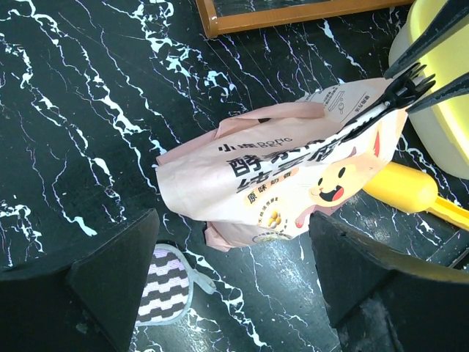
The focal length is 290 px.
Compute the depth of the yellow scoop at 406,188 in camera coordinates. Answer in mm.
About 377 mm
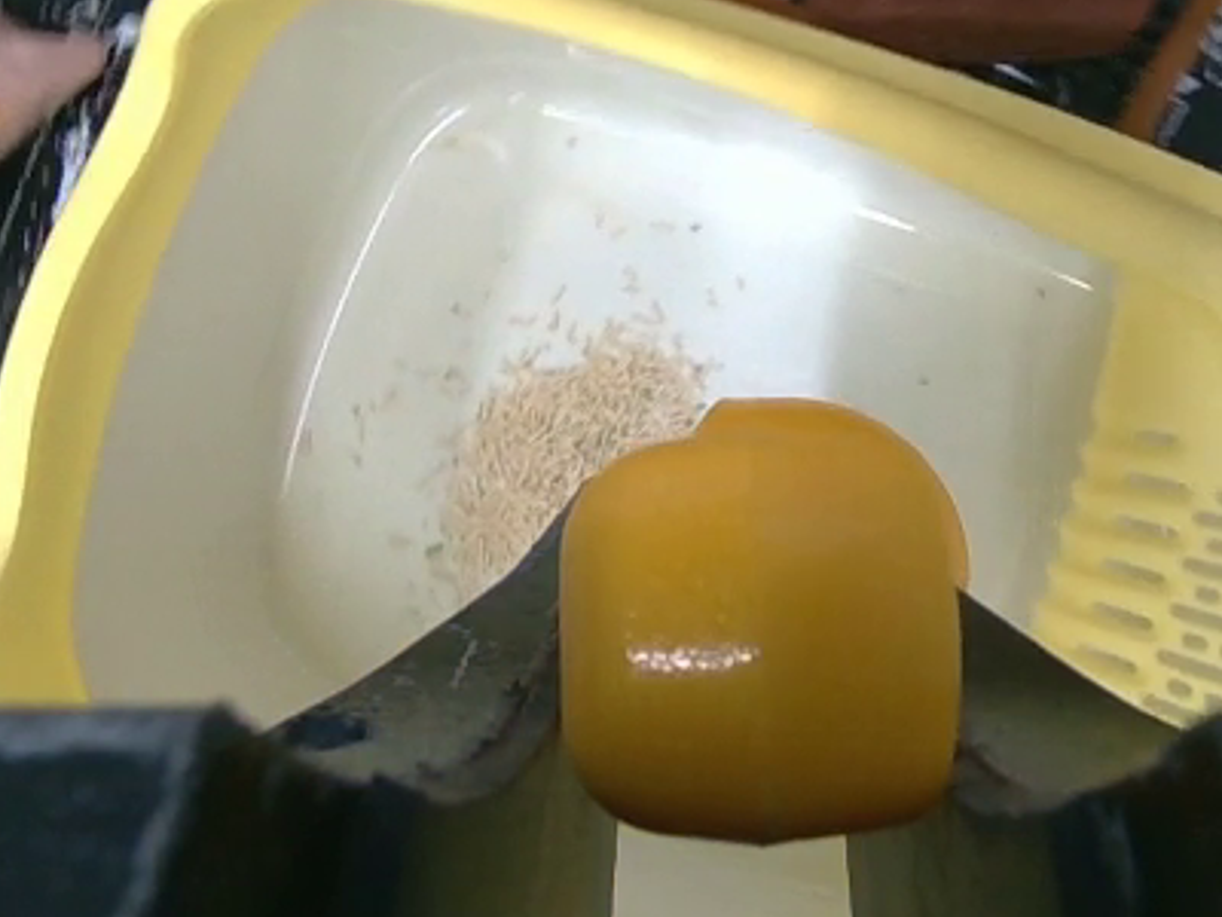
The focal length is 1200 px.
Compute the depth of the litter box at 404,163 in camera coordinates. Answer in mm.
About 431 mm
